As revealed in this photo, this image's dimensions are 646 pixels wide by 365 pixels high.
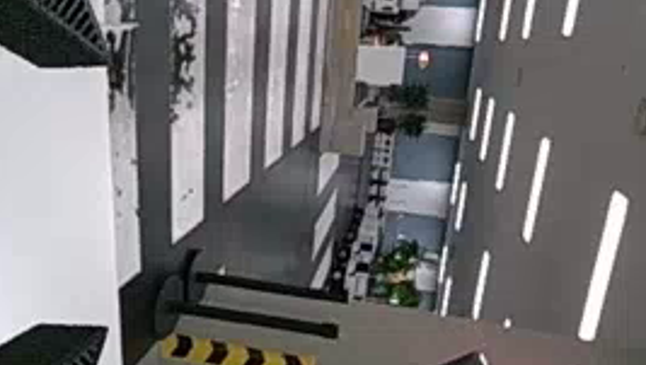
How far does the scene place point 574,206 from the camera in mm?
4968

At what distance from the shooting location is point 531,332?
302.9cm

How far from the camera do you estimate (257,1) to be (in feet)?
11.54

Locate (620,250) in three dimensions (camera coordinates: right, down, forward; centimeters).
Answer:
(211.5, 48.6, 383.6)

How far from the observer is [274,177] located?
4.61m

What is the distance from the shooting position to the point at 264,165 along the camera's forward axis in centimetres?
419.3

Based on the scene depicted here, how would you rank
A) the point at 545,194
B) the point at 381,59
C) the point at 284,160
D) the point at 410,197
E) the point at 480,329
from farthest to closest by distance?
the point at 410,197
the point at 381,59
the point at 545,194
the point at 284,160
the point at 480,329

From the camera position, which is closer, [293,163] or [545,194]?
[293,163]

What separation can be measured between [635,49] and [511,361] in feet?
8.94

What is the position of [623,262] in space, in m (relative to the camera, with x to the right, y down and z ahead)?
(2.102, 0.564, 3.778)

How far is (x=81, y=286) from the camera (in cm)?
59.8

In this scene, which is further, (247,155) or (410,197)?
(410,197)

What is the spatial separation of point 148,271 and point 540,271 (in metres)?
4.66

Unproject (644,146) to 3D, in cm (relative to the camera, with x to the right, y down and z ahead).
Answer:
(219.1, -24.7, 369.9)

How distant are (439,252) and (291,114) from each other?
9.78 meters

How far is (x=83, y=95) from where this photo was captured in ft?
1.86

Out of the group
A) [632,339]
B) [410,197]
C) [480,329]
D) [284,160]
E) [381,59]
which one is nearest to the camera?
[480,329]

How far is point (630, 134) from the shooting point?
155.83 inches

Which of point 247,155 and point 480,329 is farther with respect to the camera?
point 247,155

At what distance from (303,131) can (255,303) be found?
2.73m

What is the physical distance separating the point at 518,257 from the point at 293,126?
11.787 ft

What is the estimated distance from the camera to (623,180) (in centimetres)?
397.2

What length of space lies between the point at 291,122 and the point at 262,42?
1312 mm
